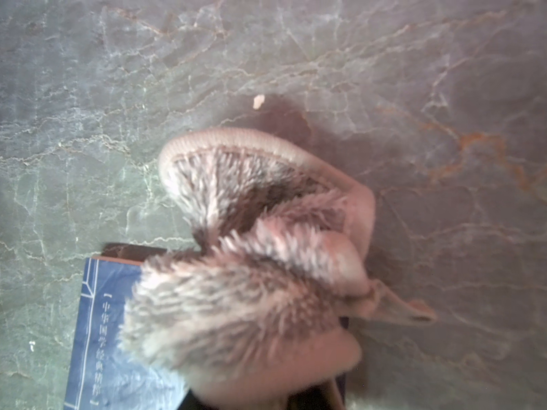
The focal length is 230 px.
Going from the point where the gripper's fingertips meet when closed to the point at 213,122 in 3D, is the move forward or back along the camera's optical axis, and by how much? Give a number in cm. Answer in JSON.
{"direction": "forward", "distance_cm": 2.7}

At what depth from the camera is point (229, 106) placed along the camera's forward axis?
122 millimetres

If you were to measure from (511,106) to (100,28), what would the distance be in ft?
0.732

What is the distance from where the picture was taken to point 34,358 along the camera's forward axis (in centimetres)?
12.8

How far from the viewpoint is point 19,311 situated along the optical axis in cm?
13.2

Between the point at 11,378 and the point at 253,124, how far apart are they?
20.4 centimetres

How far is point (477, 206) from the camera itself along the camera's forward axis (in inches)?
4.10

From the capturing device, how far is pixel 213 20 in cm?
12.7

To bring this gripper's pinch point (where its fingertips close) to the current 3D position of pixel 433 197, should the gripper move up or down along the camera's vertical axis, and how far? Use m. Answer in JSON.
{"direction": "up", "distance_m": 0.053}

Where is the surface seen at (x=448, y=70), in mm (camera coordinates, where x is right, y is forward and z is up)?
(78, 109, 56)

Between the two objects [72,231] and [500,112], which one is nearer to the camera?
[500,112]

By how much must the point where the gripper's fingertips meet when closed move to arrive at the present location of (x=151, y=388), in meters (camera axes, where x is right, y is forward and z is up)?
(-0.053, 0.014, -0.034)

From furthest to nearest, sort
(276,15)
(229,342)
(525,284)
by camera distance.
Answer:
(276,15)
(525,284)
(229,342)

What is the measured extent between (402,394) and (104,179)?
18.1 centimetres

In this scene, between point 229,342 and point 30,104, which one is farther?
point 30,104

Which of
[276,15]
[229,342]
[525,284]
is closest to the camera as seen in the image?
[229,342]

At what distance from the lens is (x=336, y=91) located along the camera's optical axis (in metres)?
0.115

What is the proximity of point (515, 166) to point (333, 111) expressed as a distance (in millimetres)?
77

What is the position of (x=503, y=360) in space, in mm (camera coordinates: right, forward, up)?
(91, 99, -58)

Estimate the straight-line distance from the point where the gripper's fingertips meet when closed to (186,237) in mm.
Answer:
58

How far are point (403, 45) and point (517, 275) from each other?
0.340 feet

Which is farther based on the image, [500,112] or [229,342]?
[500,112]

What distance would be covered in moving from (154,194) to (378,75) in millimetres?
129

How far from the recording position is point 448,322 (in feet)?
0.337

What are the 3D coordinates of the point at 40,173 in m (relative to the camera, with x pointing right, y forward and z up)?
(-0.150, 0.136, 0.019)

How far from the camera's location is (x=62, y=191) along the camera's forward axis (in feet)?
0.437

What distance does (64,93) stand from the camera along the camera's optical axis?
0.138 metres
